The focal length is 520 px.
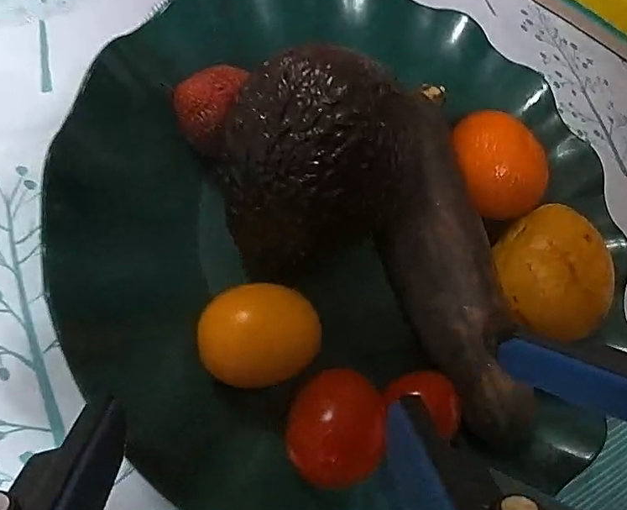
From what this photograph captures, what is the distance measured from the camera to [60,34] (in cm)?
18.5

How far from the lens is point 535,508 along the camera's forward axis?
0.075 metres

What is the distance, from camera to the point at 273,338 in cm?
14.1

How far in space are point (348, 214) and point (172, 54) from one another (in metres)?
0.092

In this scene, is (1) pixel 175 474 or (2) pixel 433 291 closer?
(1) pixel 175 474

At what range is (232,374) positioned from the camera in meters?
0.142

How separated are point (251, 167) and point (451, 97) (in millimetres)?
131

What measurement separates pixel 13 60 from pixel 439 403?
20.5 centimetres

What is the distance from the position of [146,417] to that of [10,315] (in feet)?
0.196

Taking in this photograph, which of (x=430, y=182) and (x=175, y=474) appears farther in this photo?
(x=430, y=182)

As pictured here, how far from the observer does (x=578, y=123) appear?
10.77 inches

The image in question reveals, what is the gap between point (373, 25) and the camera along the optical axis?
21.6 cm

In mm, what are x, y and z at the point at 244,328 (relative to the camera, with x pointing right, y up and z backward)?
(-19, -20, -139)

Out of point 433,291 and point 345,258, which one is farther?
point 345,258

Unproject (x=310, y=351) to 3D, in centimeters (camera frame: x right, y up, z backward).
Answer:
(-0.1, -2.8, -15.1)

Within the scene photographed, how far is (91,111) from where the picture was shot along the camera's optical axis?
6.03 inches

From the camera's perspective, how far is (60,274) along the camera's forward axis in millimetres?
133

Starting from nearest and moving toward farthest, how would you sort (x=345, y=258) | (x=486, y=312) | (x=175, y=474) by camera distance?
(x=175, y=474) → (x=486, y=312) → (x=345, y=258)

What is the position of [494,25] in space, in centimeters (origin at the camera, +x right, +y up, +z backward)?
(11.3, 13.8, -27.8)

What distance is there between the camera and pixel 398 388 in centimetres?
15.7

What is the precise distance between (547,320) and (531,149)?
68 mm

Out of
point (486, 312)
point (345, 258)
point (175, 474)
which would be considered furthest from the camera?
point (345, 258)

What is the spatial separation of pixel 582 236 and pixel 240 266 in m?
0.122
